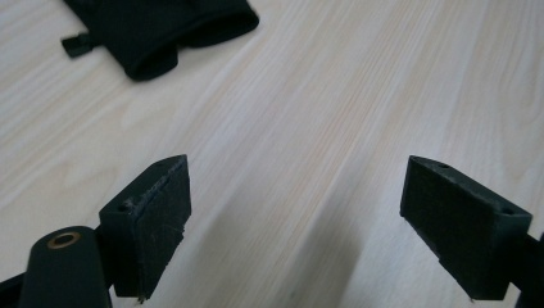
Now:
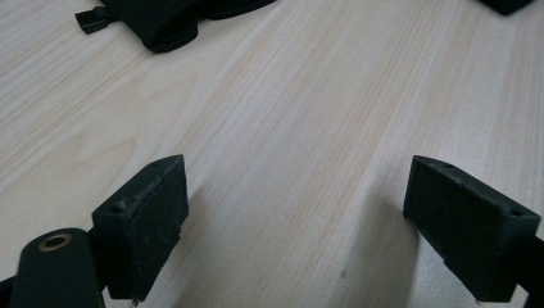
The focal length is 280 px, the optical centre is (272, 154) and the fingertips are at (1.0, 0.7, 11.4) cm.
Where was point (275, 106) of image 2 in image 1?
[252, 130]
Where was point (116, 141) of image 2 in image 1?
[99, 169]
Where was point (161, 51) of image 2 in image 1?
[142, 80]
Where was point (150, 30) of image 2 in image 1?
[135, 61]
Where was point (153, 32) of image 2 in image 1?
[137, 63]
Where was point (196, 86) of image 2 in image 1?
[175, 116]
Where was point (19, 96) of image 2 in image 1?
[7, 122]
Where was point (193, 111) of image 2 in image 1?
[170, 141]
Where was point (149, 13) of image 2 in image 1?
[133, 44]
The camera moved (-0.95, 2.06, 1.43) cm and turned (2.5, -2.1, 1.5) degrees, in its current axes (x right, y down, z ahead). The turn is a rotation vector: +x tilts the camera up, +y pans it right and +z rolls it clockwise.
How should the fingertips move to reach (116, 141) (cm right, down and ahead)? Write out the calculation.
In image 1: (99, 169)
Lens distortion: small
Without the rotation = (99, 169) rotated by (-2.5, 2.1, -1.5) degrees = (113, 185)
Parallax in y = 185 - 141 = 44 px
Pixels from centre = 185 - 154 = 31 px
Depth = (focal length · move down - pixels from centre · move ahead) / parallax = (280 · 2.06 - 31 · 1.43) / 44 = (576.8 - 44.33) / 44 = 532.47 / 44 = 12.1 cm
Right of the camera = (x - centre x) · depth / focal length = (116 - 272) · 12.1 / 280 = -6.7 cm
Down from the camera = (y - centre y) · depth / focal length = (141 - 154) · 12.1 / 280 = -0.6 cm
From the fingertips = (right, down, depth) - fingertips = (-6.7, -0.6, 12.1) - (1.0, 0.7, 11.4) = (-7.7, -1.3, 0.7) cm
Would closing now pinch that exact spot? no
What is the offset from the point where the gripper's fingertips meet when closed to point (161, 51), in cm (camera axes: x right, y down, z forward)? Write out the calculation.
In image 1: (142, 80)
Lens distortion: small
Without the rotation = (142, 80) rotated by (-2.5, 2.1, -1.5) degrees = (154, 97)
Parallax in y = 97 - 51 = 46 px
Pixels from centre = 97 - 154 = -57 px
Depth = (focal length · move down - pixels from centre · move ahead) / parallax = (280 · 2.06 - (-57) · 1.43) / 46 = (576.8 - (-81.51)) / 46 = 658.31 / 46 = 14.3 cm
Right of the camera = (x - centre x) · depth / focal length = (161 - 272) · 14.3 / 280 = -5.7 cm
Down from the camera = (y - centre y) · depth / focal length = (51 - 154) · 14.3 / 280 = -5.3 cm
From the fingertips = (right, down, depth) - fingertips = (-5.7, -5.3, 14.3) - (1.0, 0.7, 11.4) = (-6.7, -6.0, 2.9) cm
Would closing now pinch that exact spot? no
